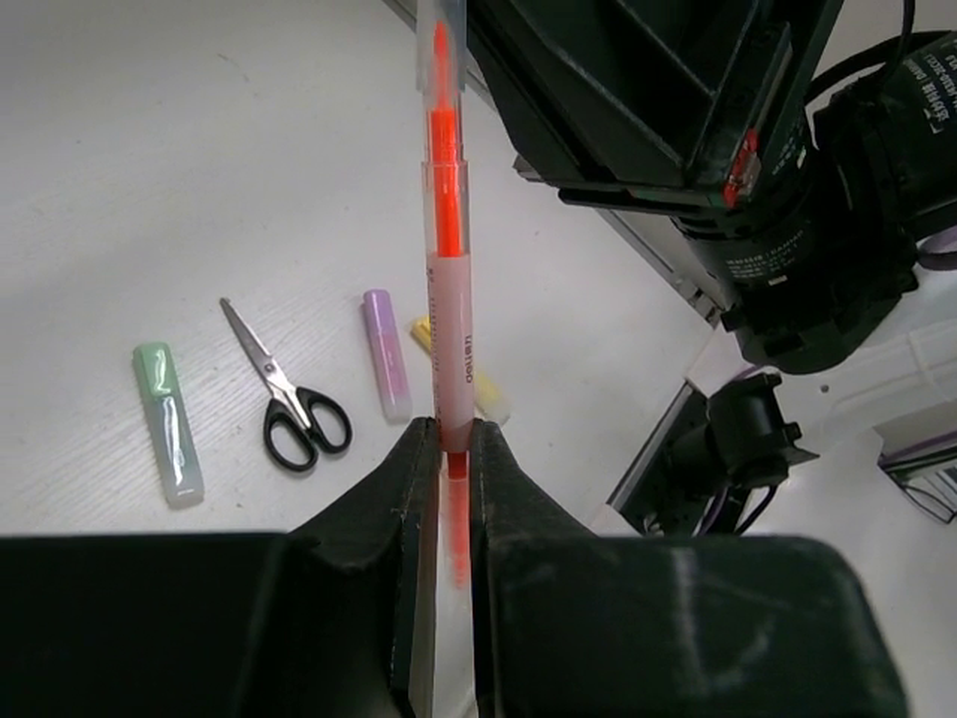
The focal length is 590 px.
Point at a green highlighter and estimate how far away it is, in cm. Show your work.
Position in the image: (154, 367)
Opposite edges: (148, 343), (188, 504)
Apparent span = √((188 − 148)² + (504 − 343)²) = 166 px
Real span ≈ 11.9 cm
Depth = focal length × real span ÷ apparent span = 590 × 11.9 ÷ 166 = 42.3 cm
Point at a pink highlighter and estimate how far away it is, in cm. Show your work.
Position in the image: (377, 305)
Opposite edges: (374, 289), (400, 421)
Apparent span = √((400 − 374)² + (421 − 289)²) = 135 px
Real span ≈ 11.9 cm
Depth = focal length × real span ÷ apparent span = 590 × 11.9 ÷ 135 = 52.0 cm
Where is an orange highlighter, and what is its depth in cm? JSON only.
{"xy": [453, 178], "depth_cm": 11.7}
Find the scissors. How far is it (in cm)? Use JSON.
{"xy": [290, 407], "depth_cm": 44.7}
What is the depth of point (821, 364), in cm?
27.7
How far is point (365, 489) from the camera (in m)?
0.097
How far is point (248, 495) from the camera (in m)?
0.409
